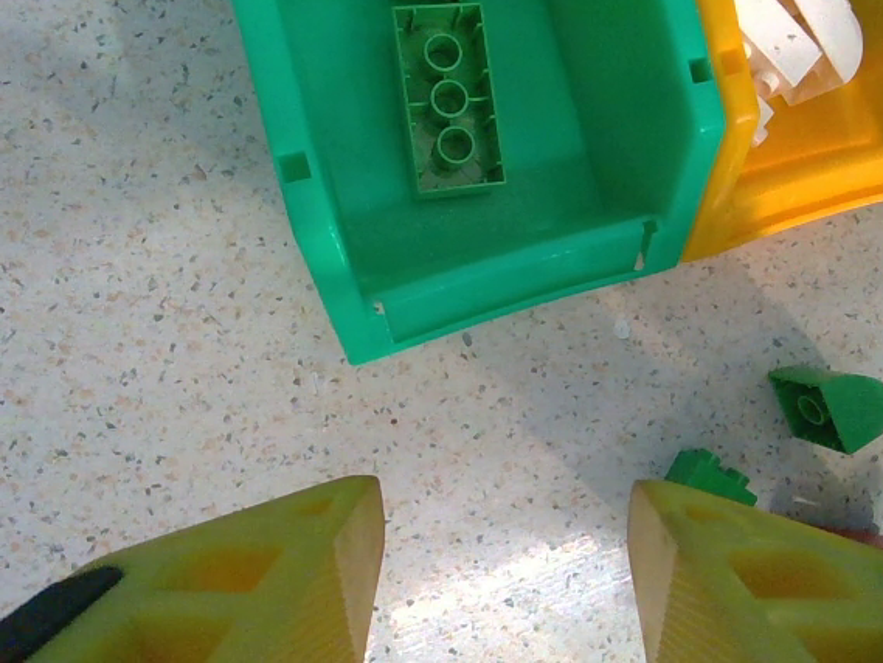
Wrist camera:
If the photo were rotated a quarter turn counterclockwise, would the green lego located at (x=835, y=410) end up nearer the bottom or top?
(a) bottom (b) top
b
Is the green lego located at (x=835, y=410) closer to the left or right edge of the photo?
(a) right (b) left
a
